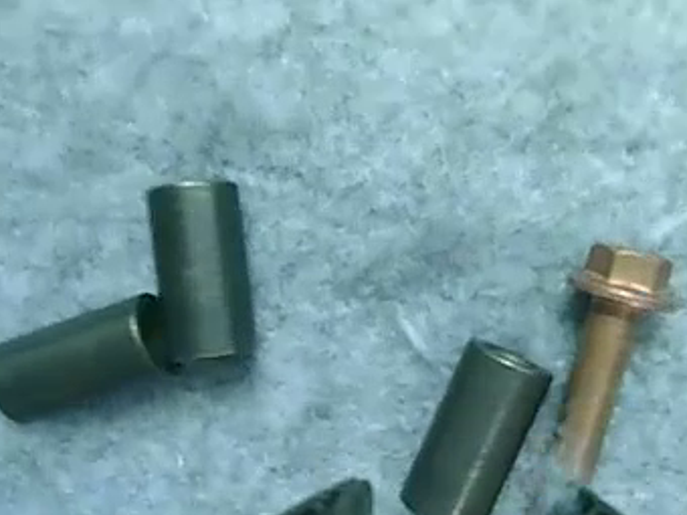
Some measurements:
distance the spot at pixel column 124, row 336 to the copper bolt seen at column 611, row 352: 0.092 metres
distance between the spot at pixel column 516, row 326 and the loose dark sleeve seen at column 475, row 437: 0.025 metres
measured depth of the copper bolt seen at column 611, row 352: 0.162 metres
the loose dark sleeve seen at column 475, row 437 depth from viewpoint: 0.164 metres
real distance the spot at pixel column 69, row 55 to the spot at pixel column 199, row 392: 0.075 metres
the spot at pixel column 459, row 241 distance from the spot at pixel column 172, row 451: 0.075 metres
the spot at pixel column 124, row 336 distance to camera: 0.180 metres
